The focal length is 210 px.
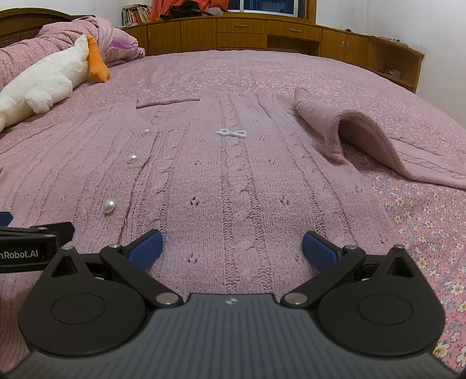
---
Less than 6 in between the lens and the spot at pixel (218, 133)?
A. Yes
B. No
B
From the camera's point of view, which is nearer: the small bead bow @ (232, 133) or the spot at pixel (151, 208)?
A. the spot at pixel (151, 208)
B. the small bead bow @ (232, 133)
A
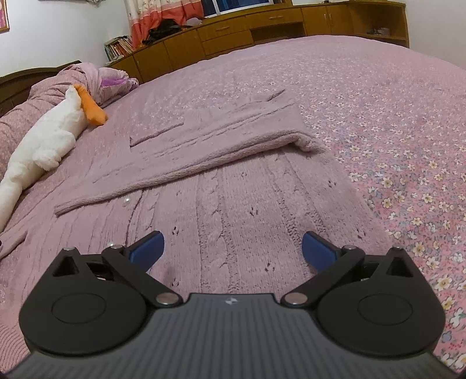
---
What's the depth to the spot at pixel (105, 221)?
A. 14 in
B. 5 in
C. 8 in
C
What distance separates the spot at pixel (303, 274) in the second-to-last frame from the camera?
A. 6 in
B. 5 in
B
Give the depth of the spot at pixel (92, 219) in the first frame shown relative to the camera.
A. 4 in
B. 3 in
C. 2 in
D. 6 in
D
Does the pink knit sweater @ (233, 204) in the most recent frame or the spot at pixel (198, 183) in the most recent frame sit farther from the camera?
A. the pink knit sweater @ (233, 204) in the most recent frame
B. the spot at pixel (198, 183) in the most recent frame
B
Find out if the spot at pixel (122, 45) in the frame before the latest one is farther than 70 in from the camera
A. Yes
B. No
B
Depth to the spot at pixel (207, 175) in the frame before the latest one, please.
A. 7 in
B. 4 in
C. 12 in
A
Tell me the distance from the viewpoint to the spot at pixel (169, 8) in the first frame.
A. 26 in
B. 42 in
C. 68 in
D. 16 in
C
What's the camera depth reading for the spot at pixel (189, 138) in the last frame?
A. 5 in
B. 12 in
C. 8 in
B
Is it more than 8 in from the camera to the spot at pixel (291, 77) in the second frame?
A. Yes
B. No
A
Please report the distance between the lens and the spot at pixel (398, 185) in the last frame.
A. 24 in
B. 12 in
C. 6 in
C
